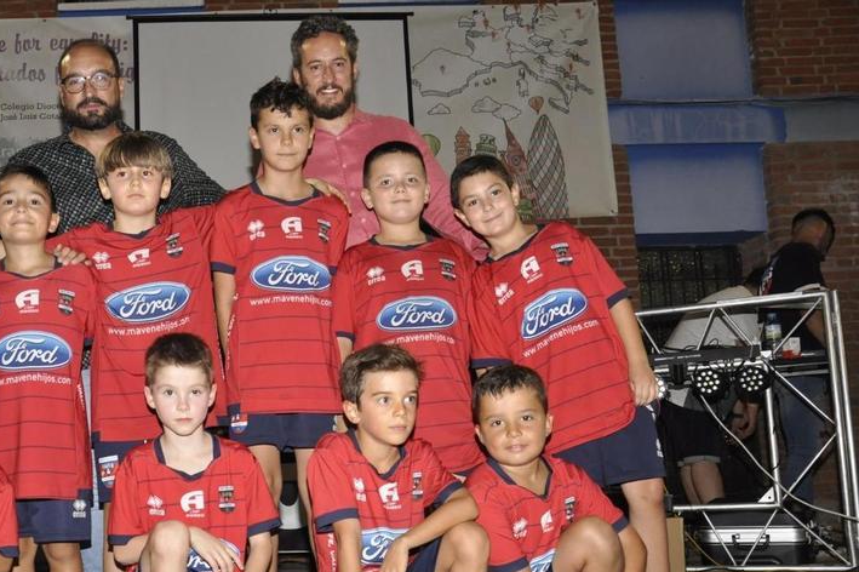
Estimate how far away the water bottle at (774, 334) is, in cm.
539.5
